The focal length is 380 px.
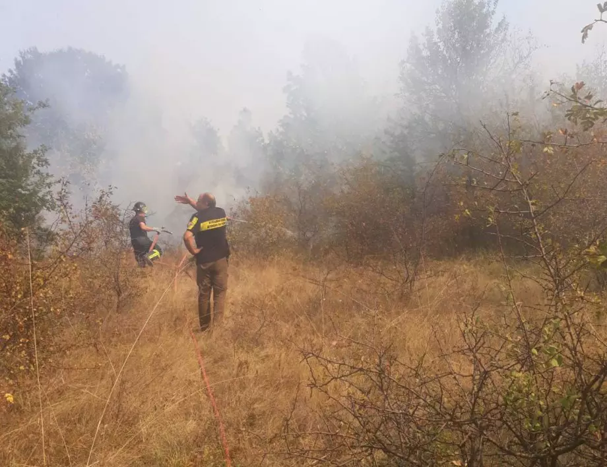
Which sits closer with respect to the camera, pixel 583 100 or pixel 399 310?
pixel 583 100

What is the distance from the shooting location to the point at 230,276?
22.6 ft

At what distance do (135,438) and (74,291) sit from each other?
4.53ft

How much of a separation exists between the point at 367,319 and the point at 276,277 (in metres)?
2.66

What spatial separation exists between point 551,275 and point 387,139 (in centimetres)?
1330

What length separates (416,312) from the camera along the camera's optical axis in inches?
159

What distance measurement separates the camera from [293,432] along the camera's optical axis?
7.06 ft

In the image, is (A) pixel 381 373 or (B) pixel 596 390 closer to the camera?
(B) pixel 596 390

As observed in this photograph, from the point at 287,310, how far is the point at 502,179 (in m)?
3.33

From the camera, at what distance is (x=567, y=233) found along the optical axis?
5199 mm

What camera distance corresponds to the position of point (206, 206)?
4332mm

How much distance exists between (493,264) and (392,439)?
589 centimetres

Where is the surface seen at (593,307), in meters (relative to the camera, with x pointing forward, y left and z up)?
(2.57, -1.96, -0.50)

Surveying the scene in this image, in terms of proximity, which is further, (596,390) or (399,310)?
(399,310)

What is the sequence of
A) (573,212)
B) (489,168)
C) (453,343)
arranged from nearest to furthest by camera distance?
(453,343), (573,212), (489,168)

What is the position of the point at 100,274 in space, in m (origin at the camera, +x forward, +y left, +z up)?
(4.36, 2.33, -0.47)

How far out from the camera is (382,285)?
16.2 feet

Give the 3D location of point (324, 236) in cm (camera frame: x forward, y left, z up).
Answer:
(966, -53, -8)

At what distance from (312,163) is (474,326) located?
13676mm

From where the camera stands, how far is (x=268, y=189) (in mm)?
14492

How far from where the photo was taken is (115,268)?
4387 mm

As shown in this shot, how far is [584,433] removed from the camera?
1196 mm

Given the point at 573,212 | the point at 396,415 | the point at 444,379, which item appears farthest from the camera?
the point at 573,212
